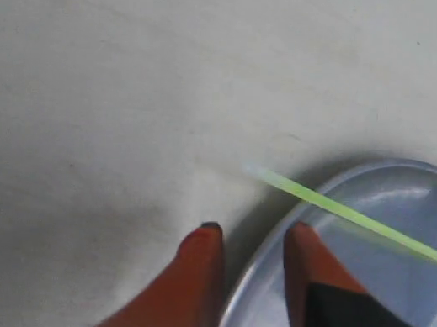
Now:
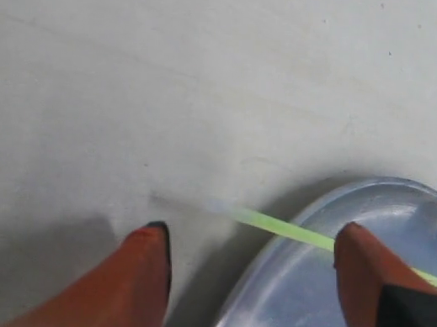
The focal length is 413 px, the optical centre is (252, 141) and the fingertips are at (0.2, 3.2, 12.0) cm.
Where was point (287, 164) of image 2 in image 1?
[314, 142]
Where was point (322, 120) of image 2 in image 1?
[348, 104]
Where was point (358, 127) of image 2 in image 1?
[383, 112]
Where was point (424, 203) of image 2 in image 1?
out of view
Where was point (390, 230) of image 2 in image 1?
[407, 207]
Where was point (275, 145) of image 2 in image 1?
[304, 123]
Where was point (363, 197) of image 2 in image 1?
[383, 176]
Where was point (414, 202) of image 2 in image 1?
[432, 184]
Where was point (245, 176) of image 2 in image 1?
[276, 149]
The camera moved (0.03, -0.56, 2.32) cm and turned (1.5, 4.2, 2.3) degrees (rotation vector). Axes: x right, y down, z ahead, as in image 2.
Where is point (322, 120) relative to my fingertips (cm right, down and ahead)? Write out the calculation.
Same point in image 1: (348, 104)
Lens distortion: small
With the camera's turn undone = (348, 104) rotated by (-1.5, -4.2, -2.3) degrees = (315, 112)
Parallax in y = 112 - 120 = -8 px, too small to triangulate
Estimated depth: about 19.8 cm
Right of the camera = (x - centre x) * depth / focal length = (322 - 252) * 19.8 / 413 = 3.4 cm
Down from the camera = (y - centre y) * depth / focal length = (120 - 141) * 19.8 / 413 = -1.0 cm
Offset = (right, down, depth) - fingertips = (3.4, -1.0, 19.8) - (0.2, 3.2, 12.0) = (3.2, -4.2, 7.8) cm
Between the fingers? no
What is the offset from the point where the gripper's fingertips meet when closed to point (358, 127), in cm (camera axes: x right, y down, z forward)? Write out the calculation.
Same point in image 1: (383, 112)
Lens distortion: small
With the camera's turn undone = (383, 112) rotated by (-1.5, -4.2, -2.3) degrees = (349, 119)
Parallax in x = 349 - 358 = -9 px, too small to triangulate
Estimated depth: about 21.5 cm
Right of the camera = (x - centre x) * depth / focal length = (358 - 252) * 21.5 / 413 = 5.5 cm
Down from the camera = (y - centre y) * depth / focal length = (127 - 141) * 21.5 / 413 = -0.7 cm
Offset = (right, down, depth) - fingertips = (5.5, -0.7, 21.5) - (0.2, 3.2, 12.0) = (5.3, -3.9, 9.5) cm
Between the fingers? no
